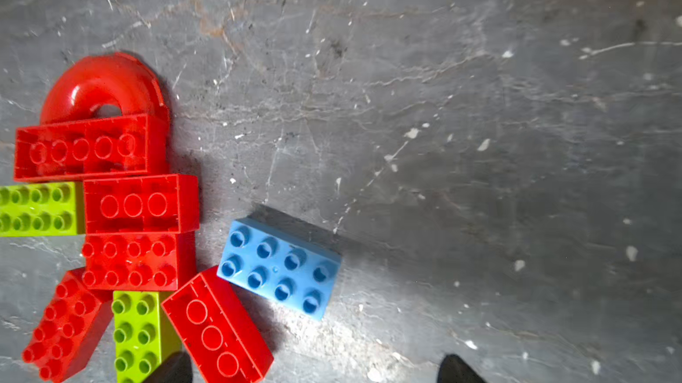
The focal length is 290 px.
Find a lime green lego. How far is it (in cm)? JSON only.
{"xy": [36, 208], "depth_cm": 18.9}
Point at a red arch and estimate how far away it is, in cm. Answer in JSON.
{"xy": [106, 80], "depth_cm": 18.4}
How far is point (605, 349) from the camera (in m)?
0.149
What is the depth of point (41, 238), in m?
0.213
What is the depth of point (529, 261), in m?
0.154
